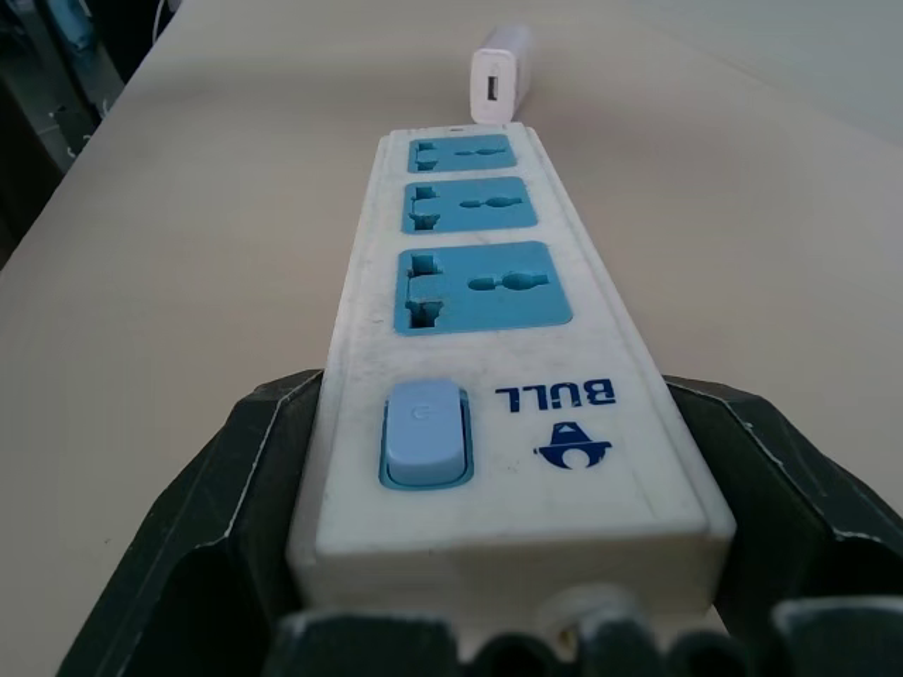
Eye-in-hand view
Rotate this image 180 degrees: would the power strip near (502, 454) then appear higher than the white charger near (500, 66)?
yes

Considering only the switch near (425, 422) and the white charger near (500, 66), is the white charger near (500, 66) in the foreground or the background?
the background

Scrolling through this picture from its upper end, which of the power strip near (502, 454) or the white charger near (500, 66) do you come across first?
the white charger

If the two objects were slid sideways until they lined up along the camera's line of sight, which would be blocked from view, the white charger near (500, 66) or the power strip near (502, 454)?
the white charger

